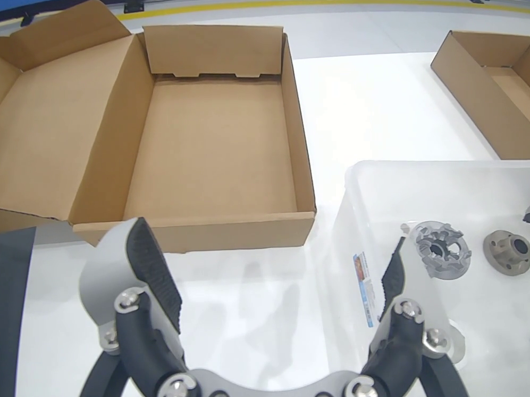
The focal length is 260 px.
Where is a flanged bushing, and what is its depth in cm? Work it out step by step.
Position in the image: (508, 253)
Edges: (500, 272), (513, 233)
Apparent size = sqrt((513 - 500)^2 + (272 - 233)^2) = 41 px
True size ≈ 4.6 cm
Depth = focal length * true size / apparent size = 260 * 4.6 / 41 = 29.2 cm
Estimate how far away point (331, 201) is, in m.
0.313
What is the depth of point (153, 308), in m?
0.084
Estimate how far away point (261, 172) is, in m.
0.330
